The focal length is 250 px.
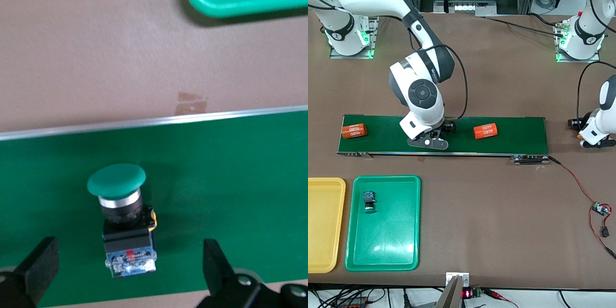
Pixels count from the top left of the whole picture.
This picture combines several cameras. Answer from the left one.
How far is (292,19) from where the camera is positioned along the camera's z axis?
0.226 m

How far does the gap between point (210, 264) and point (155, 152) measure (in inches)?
3.20

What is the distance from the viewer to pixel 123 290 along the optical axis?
8.12 inches

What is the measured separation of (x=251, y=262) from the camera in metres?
0.208

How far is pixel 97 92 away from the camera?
0.765ft

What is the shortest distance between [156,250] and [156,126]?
0.100 m

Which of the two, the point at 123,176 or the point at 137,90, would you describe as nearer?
the point at 123,176

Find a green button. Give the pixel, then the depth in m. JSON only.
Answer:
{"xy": [122, 218], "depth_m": 0.161}

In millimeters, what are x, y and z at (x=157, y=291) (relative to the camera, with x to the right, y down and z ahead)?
(3, 116, 209)

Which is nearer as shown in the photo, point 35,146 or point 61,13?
point 35,146

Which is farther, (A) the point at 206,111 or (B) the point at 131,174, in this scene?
(A) the point at 206,111

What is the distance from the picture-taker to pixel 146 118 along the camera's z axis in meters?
0.242

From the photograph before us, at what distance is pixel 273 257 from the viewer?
20.8 centimetres

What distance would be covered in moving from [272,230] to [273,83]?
13.7 cm

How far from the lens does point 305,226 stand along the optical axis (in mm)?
203

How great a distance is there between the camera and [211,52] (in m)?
0.229

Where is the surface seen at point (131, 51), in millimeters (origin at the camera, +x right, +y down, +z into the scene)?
(-20, -93, 225)

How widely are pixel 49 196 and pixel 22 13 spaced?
0.160m
